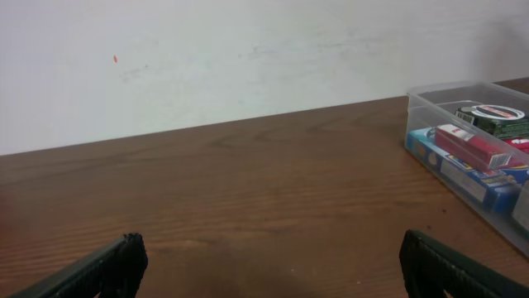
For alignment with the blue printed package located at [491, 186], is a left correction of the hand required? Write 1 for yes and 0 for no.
0
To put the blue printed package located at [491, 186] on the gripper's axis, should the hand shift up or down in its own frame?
down
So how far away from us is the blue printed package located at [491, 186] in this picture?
about 30.4 cm
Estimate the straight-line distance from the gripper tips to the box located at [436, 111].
about 35.0 cm
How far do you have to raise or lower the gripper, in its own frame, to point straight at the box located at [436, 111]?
3.6 cm down
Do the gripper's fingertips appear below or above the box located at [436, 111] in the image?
below
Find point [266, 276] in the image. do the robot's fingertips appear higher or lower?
higher
